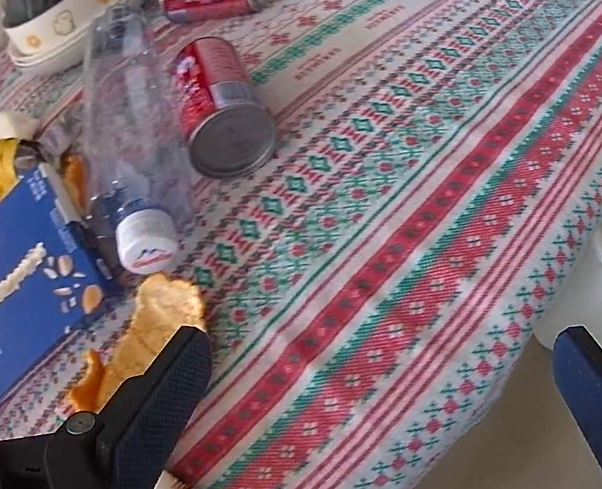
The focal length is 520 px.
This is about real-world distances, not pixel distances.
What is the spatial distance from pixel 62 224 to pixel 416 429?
204 millimetres

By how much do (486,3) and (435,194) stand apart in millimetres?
196

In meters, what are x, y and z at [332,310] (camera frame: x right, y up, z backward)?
(0.014, -0.031, -0.202)

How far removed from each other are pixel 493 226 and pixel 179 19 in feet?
1.05

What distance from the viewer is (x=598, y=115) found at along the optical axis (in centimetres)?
21.2

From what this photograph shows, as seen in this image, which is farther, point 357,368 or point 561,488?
point 561,488

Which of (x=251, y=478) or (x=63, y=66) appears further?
(x=63, y=66)

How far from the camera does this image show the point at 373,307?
19.7cm

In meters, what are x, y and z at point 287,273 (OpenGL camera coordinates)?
(-0.007, -0.014, -0.216)

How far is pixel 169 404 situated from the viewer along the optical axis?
86 millimetres

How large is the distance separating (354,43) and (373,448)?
0.861 feet

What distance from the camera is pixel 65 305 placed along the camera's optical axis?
0.679 ft

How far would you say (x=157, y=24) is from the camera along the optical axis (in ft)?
1.22

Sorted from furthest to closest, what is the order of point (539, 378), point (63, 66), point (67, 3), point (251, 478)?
point (539, 378), point (63, 66), point (67, 3), point (251, 478)

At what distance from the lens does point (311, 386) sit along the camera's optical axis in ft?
0.62

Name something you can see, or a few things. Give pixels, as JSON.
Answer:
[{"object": "clear plastic bottle", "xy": [136, 129]}]

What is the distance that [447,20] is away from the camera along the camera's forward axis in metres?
0.28

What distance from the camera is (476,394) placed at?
0.17 m
